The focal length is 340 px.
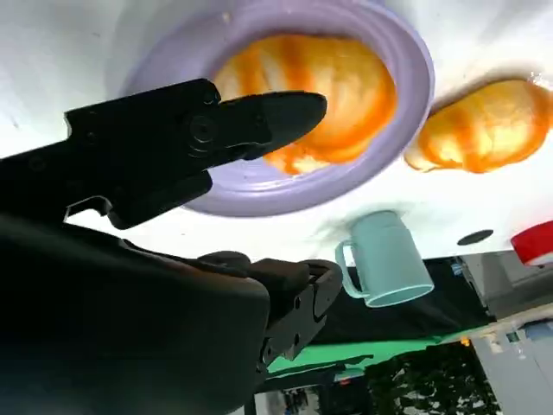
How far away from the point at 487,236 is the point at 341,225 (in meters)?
0.308

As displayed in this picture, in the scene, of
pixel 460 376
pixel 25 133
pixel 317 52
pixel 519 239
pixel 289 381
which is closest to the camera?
pixel 317 52

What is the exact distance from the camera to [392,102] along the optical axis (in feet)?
0.609

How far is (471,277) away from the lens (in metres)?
1.014

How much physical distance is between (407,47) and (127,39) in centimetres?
14.4

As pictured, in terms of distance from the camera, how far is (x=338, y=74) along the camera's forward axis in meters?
0.167

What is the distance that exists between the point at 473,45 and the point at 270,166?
160 mm

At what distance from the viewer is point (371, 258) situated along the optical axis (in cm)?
38.3

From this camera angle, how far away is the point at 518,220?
1.722 feet

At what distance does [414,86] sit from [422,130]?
62 millimetres

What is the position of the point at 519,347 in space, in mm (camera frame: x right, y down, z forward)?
(1338, 757, 1846)

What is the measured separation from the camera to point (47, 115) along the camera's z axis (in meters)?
0.198

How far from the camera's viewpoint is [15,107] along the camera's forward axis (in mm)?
191

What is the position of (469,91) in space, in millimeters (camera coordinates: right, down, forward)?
(143, -89, 249)

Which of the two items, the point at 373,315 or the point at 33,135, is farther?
the point at 373,315

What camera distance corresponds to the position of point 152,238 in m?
0.353

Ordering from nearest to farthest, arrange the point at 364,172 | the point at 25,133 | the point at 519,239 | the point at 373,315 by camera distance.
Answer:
the point at 25,133 < the point at 364,172 < the point at 519,239 < the point at 373,315

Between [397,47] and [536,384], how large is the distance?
7.565 feet

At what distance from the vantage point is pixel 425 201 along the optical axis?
15.80 inches

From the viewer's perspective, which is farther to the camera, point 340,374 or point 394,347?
point 340,374

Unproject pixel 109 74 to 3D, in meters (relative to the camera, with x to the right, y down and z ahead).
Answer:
(-0.091, -0.074, 0.183)

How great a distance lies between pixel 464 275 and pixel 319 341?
525mm

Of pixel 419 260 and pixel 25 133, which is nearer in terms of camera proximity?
pixel 25 133
